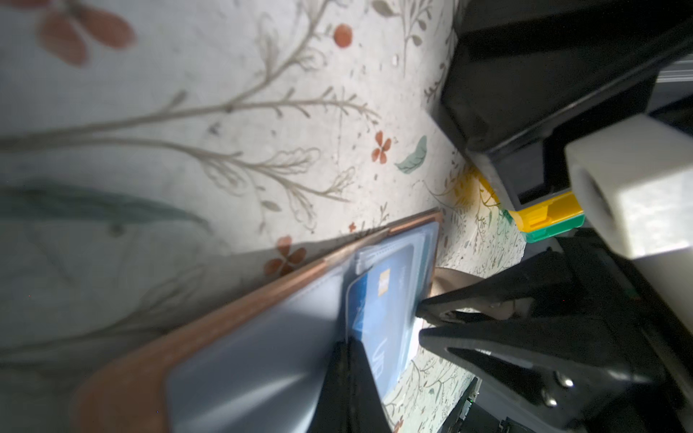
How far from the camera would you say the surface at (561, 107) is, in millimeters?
82 millimeters
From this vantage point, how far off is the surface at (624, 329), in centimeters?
9.1 centimeters
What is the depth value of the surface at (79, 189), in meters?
0.041 meters
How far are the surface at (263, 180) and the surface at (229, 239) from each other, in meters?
0.016 meters
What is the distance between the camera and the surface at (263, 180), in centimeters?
6.4 centimeters
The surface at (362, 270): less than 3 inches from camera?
no
